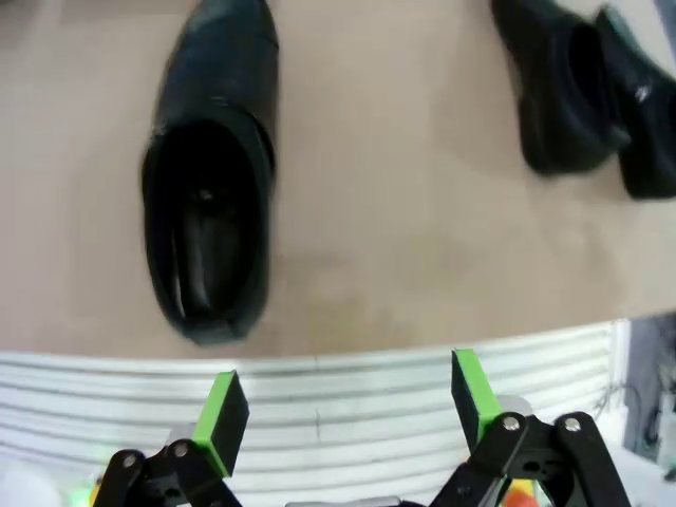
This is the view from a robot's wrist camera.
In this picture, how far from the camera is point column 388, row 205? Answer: 0.301 m
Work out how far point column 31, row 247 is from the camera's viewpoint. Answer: 0.243 m
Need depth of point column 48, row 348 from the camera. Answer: 0.244 m
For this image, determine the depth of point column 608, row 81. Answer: 0.253 m
